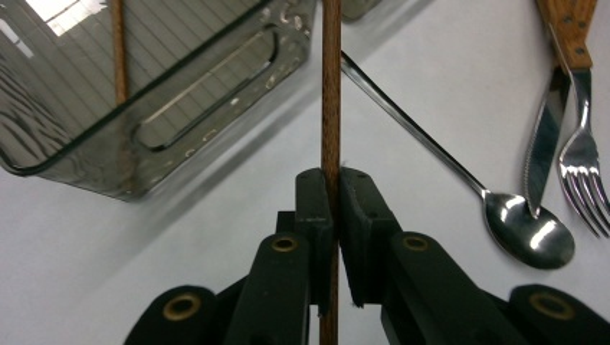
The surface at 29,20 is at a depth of 0.206 m.
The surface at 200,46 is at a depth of 0.123 m.
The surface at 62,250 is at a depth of 0.172 m.
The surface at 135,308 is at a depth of 0.167 m.
